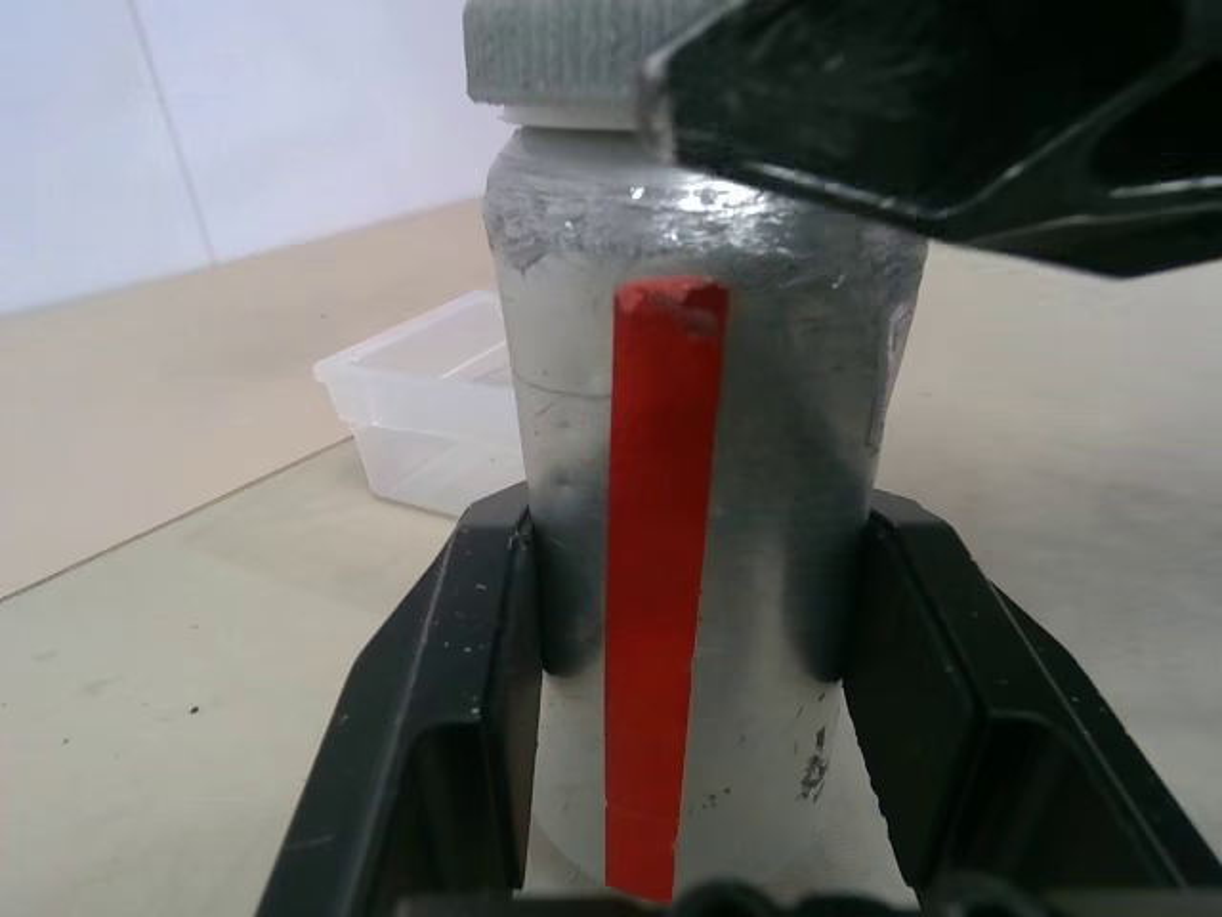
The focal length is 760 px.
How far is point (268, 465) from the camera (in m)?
0.282
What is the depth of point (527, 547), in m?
0.082
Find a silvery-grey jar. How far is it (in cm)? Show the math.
Position in the image: (688, 554)
Edges: (525, 456), (882, 425)
Size in the image = sqrt((882 - 525)^2 + (456 - 425)^2) = 358 px
Actual size: about 3.6 cm
Distance = focal length * actual size / size in the image = 760 * 3.6 / 358 = 7.6 cm
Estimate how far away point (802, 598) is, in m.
0.077
